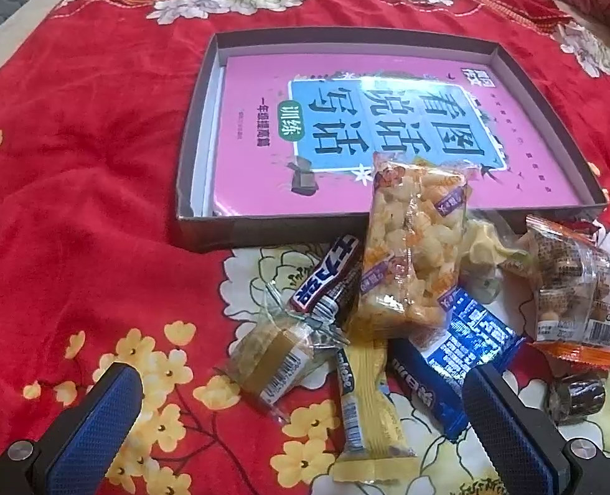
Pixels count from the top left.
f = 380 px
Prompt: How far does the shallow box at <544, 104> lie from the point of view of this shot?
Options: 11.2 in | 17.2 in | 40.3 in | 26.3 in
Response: 11.2 in

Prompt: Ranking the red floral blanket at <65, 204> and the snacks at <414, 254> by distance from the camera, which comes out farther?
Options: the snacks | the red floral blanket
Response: the red floral blanket

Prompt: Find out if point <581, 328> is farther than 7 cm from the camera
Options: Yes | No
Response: Yes

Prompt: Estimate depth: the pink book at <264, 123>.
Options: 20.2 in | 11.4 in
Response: 11.4 in

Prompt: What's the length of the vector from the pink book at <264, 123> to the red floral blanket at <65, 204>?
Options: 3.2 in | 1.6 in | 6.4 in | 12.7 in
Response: 6.4 in

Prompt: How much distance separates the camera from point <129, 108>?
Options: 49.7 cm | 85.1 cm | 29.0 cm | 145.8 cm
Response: 29.0 cm

